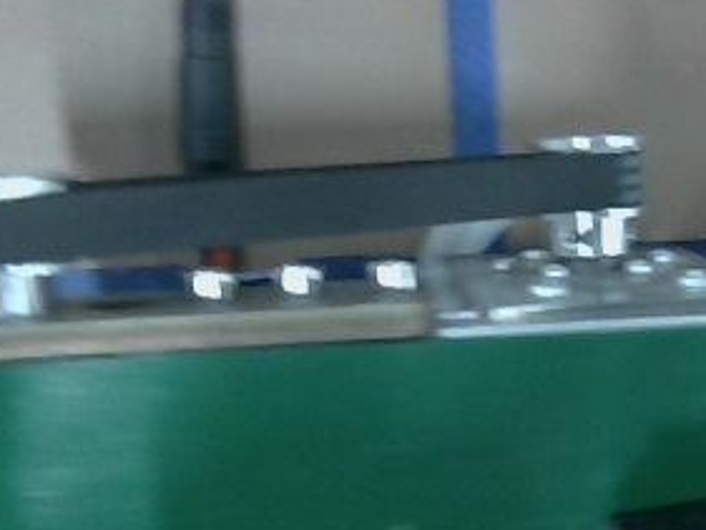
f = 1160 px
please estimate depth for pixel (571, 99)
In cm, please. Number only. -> 26.5
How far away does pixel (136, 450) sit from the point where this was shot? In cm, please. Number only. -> 20.3
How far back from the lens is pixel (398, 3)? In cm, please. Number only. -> 26.2
